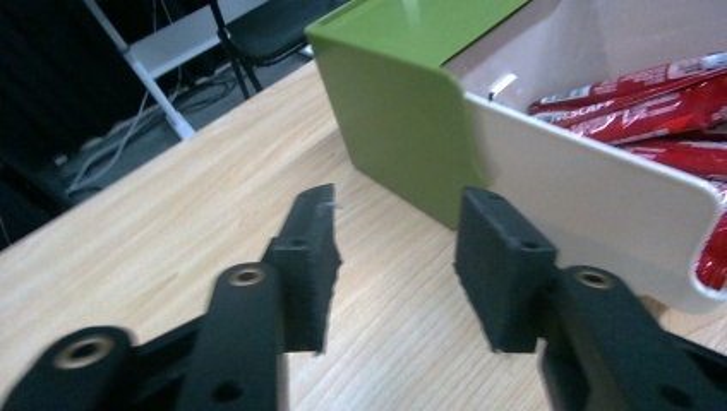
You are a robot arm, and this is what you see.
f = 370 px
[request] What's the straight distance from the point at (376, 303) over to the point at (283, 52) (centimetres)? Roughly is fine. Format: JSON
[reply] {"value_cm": 97}
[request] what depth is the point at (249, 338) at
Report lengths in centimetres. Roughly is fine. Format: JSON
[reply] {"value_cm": 6}
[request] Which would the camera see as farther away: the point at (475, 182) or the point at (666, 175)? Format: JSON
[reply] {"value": "point at (475, 182)"}
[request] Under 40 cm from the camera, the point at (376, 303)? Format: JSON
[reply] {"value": true}
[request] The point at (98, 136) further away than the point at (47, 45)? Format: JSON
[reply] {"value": true}
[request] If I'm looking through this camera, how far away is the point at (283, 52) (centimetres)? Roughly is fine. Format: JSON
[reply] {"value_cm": 104}
